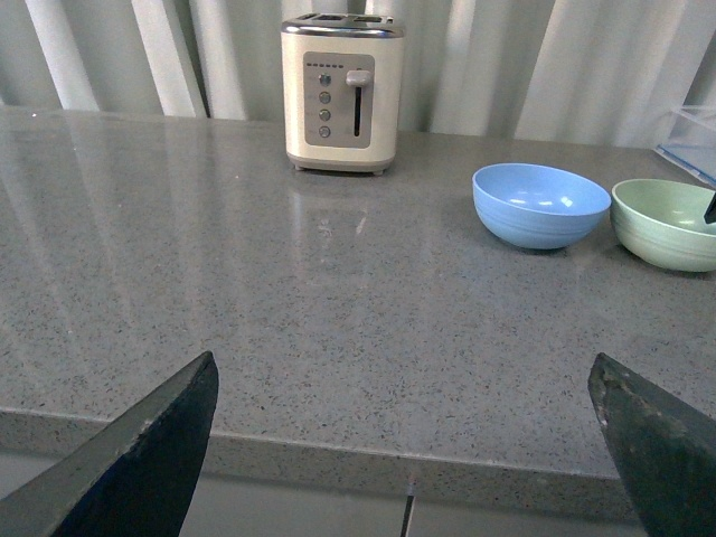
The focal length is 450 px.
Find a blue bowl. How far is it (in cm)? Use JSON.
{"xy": [523, 195], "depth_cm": 50.8}
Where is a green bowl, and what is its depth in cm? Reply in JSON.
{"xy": [662, 237], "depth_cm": 39.3}
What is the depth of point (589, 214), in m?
0.40
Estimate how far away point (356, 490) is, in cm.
26.7
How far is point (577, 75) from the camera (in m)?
0.74
